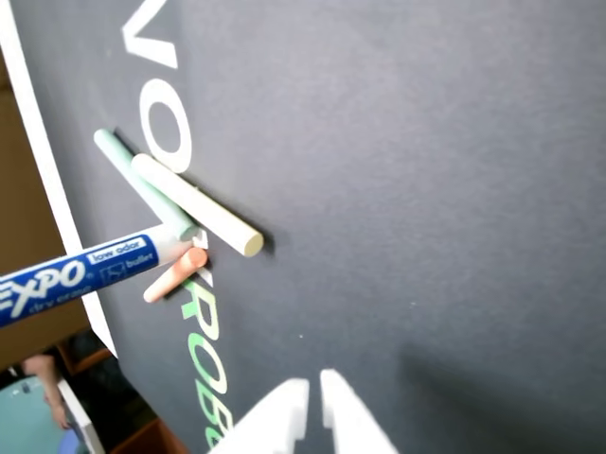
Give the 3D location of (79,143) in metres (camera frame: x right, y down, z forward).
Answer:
(-0.148, -0.059, 0.219)

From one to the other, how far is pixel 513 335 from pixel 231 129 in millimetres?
100

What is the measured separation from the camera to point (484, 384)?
0.081 metres

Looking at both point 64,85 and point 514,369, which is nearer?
point 514,369

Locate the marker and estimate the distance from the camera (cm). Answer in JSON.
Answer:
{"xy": [76, 274], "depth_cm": 12.6}

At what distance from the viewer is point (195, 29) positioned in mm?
108

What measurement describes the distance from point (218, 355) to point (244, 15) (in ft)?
0.522

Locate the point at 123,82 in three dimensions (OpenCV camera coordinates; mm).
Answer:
(-81, -68, 151)

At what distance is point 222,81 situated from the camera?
107 mm

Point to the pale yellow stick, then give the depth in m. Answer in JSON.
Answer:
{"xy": [197, 204], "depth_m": 0.128}

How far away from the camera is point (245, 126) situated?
107mm

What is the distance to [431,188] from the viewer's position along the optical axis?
0.074 meters

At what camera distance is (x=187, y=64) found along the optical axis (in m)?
0.117

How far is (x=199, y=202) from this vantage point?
12.8 centimetres

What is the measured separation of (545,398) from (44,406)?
2.281 metres

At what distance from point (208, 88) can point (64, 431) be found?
2.414m

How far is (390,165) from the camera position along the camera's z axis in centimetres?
7.9

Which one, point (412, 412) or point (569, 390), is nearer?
point (569, 390)
